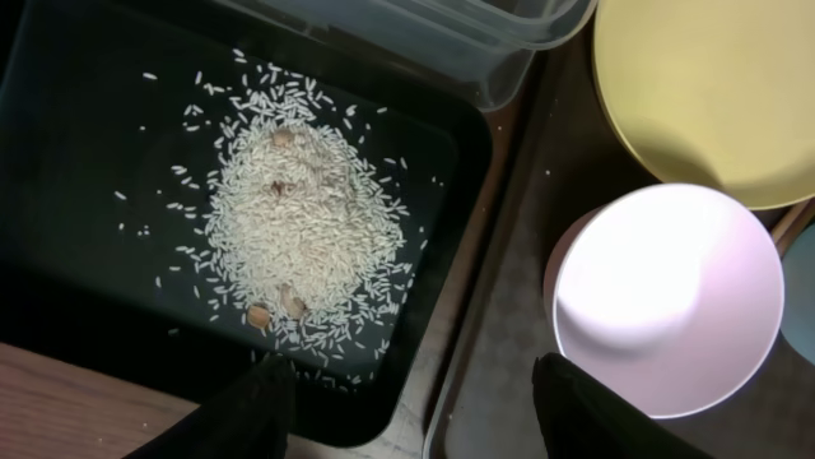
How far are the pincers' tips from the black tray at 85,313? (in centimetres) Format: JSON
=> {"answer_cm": 23.4}
